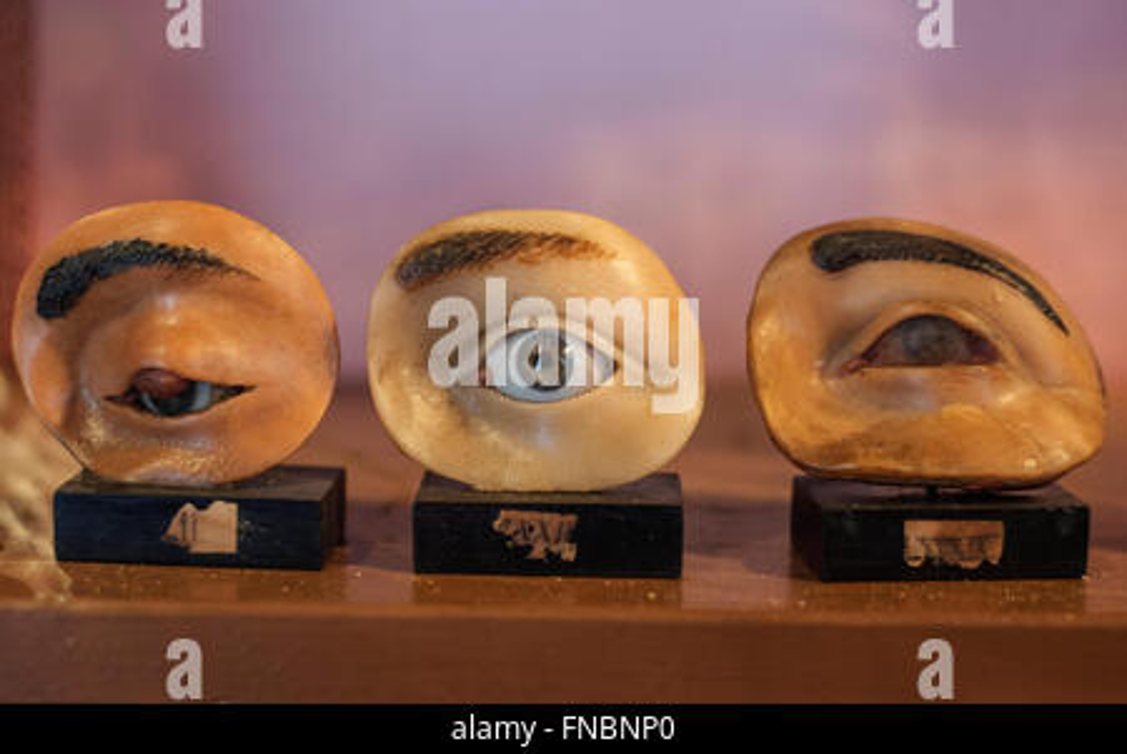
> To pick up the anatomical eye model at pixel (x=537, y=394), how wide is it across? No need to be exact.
7cm
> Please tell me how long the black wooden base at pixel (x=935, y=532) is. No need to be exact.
7cm
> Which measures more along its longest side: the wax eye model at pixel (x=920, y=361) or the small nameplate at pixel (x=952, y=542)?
the wax eye model
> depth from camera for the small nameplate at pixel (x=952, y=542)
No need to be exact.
49cm
